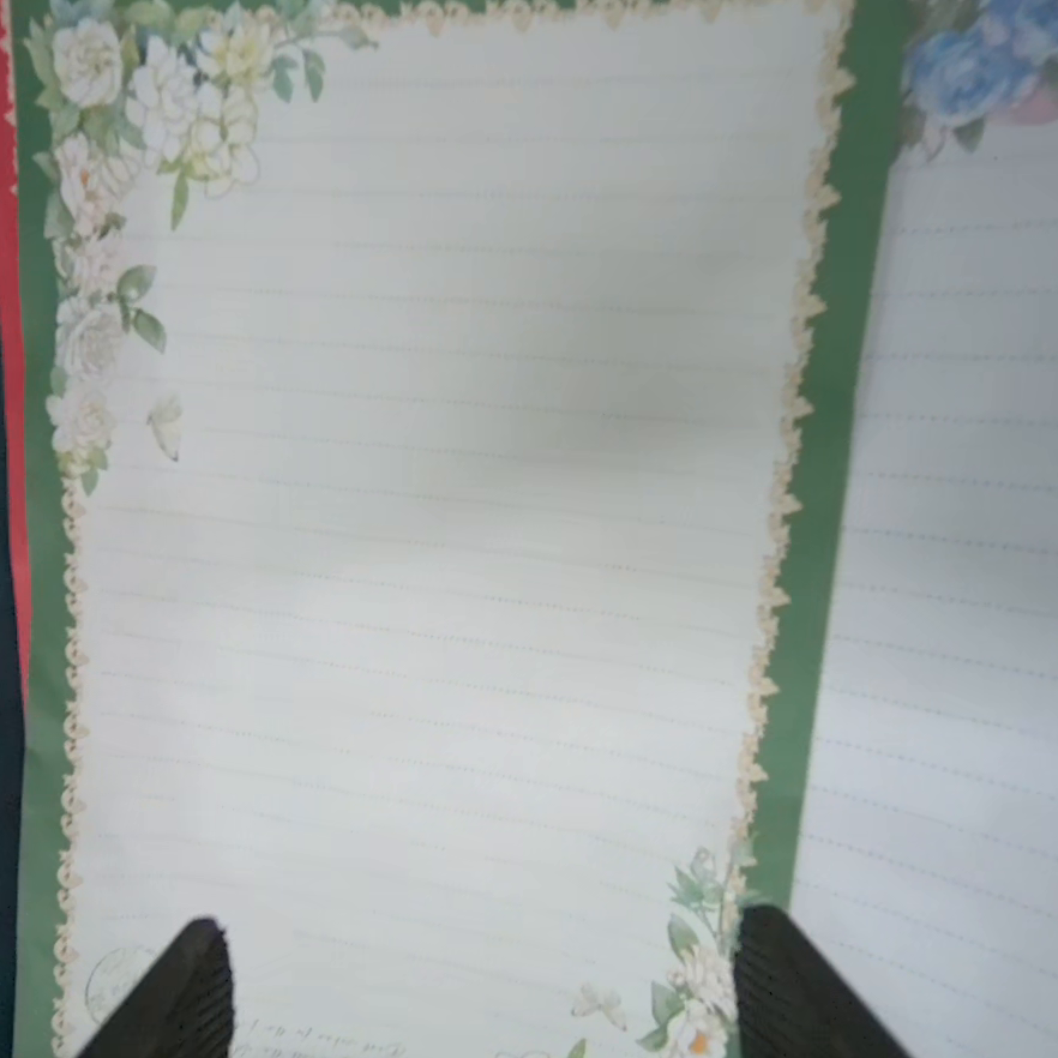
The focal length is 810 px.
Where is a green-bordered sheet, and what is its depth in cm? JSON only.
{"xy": [449, 212], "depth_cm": 15.2}
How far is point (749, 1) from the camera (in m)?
0.131
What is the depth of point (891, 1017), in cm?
14.8
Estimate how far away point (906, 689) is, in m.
0.140
